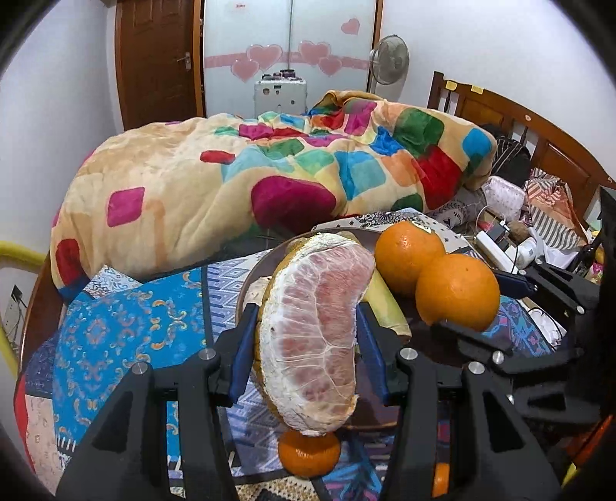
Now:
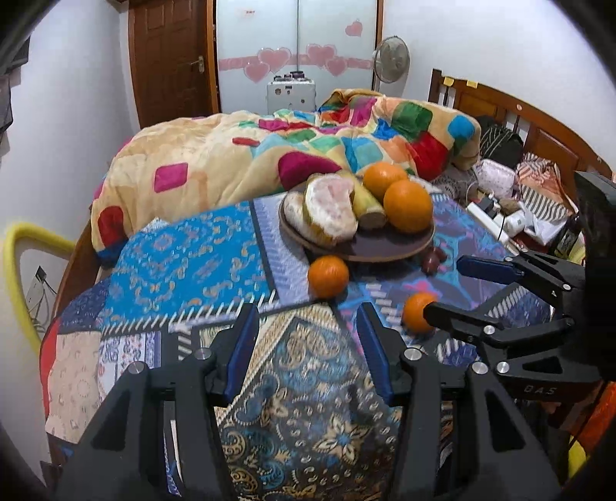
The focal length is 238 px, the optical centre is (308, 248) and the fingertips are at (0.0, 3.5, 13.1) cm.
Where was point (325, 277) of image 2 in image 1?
[302, 461]
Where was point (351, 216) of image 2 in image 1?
[350, 376]
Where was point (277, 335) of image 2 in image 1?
out of view
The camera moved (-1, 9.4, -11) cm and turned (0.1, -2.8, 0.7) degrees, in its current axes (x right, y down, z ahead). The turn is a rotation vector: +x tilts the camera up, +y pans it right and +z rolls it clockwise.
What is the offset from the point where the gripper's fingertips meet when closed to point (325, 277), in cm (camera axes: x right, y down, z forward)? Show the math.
Match in image 1: (302, 461)
Lens distortion: too large to triangulate
Estimated depth ≈ 20.0 cm
Right of the camera = (x - centre x) * depth / focal length = (325 - 308) * 20.0 / 238 = 1.4 cm
Down from the camera = (y - centre y) * depth / focal length = (277 - 248) * 20.0 / 238 = 2.4 cm
From the fingertips = (right, down, depth) - fingertips = (1.4, 2.4, 20.0) - (0.0, 3.5, 13.1) = (1.4, -1.1, 6.9) cm
Would closing now pinch that exact spot? no
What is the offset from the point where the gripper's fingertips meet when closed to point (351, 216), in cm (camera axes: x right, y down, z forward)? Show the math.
Match in image 1: (350, 376)
Lens distortion: significant, but it mostly cancels in the depth
Corrected for the turn = (350, 376) rotated by (-0.1, 2.8, -0.7) degrees = (364, 377)
Disparity in y = 377 - 216 = 161 px
Pixels from centre = 377 - 248 = 129 px
Depth = (focal length * move down - pixels from centre * move ahead) / disparity = (238 * 9.4 - 129 * (-11)) / 161 = (2237.2 - (-1419)) / 161 = 3656.2 / 161 = 22.7 cm
Right of the camera = (x - centre x) * depth / focal length = (351 - 308) * 22.7 / 238 = 4.1 cm
Down from the camera = (y - centre y) * depth / focal length = (216 - 248) * 22.7 / 238 = -3.1 cm
From the fingertips = (right, down, depth) - fingertips = (4.1, -3.1, 22.7) - (0.0, 3.5, 13.1) = (4.1, -6.6, 9.6) cm
Would closing now pinch that exact spot? no
